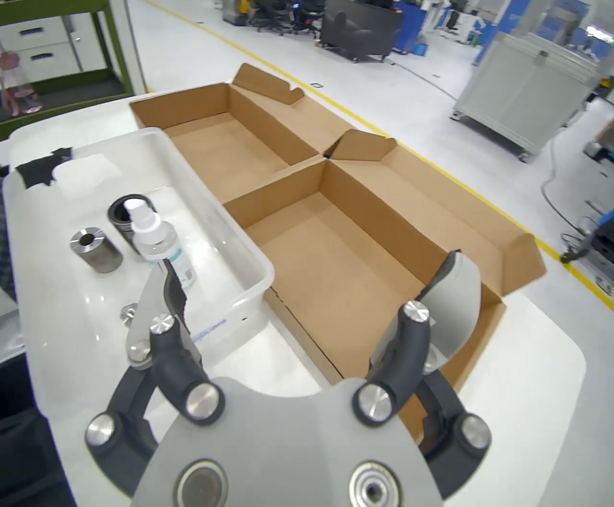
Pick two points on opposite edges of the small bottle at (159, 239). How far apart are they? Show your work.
Real span ~ 3.8 cm
Edge pixels: (144, 257), (172, 226)
Apparent span = sqrt((172 - 144)**2 + (257 - 226)**2) = 42 px
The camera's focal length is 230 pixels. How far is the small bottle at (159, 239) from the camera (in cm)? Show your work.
Distance from the camera = focal length * real span / apparent span = 230 * 3.8 / 42 = 20.8 cm
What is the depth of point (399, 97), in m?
2.683
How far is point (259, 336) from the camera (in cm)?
28.2
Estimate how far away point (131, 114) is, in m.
0.507
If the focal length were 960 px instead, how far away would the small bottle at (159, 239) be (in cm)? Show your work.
Distance from the camera = focal length * real span / apparent span = 960 * 3.8 / 42 = 86.9 cm
